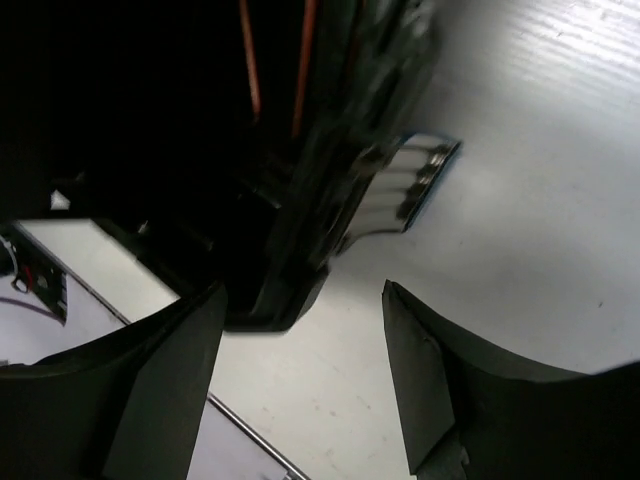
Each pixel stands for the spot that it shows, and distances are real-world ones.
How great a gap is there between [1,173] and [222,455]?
0.423m

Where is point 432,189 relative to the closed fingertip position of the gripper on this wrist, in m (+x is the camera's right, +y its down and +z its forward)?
(0.076, -0.052, 0.093)

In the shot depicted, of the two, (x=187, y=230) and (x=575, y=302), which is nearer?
(x=575, y=302)

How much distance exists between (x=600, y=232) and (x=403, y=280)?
4.65 inches

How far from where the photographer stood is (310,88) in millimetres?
252

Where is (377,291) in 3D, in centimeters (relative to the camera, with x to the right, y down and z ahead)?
(4.2, 3.3, 28.9)

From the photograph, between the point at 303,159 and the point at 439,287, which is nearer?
the point at 303,159

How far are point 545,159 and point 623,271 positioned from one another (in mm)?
73

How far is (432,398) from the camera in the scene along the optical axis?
0.285 feet

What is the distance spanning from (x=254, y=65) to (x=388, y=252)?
158 millimetres

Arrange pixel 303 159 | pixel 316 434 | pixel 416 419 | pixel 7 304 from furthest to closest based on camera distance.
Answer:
1. pixel 7 304
2. pixel 316 434
3. pixel 303 159
4. pixel 416 419

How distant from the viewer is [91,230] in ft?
1.513

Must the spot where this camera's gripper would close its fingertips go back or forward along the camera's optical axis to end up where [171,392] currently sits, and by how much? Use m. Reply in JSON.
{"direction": "back", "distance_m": 0.052}

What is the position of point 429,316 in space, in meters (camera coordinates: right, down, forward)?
(0.030, 0.019, 0.107)

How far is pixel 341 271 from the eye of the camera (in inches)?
11.75

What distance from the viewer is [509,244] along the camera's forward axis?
230mm

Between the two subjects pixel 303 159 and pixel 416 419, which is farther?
pixel 303 159

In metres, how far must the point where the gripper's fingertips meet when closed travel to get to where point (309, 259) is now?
0.035

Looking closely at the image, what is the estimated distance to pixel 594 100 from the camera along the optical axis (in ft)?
0.615

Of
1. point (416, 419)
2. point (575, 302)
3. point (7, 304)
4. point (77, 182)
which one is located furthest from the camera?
point (7, 304)

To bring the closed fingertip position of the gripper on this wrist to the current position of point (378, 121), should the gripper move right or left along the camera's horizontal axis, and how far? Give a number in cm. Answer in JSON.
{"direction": "right", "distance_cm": 2.7}

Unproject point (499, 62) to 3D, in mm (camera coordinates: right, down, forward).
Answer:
(93, -95, 202)

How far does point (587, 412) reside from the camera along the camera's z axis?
0.138 feet

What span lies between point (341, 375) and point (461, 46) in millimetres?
260

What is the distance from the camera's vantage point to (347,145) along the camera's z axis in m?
0.147

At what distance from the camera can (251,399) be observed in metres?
0.415

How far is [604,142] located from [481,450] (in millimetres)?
190
